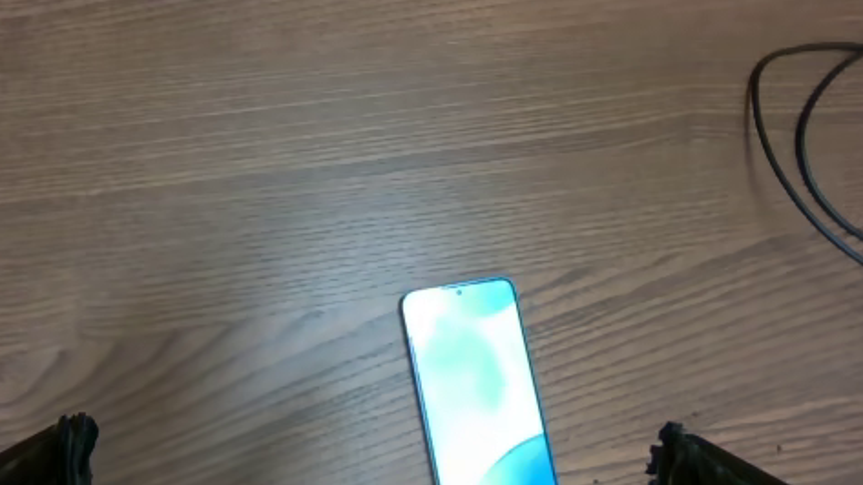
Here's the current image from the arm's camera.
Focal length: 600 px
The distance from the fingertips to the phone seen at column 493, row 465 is twenty-nine centimetres.
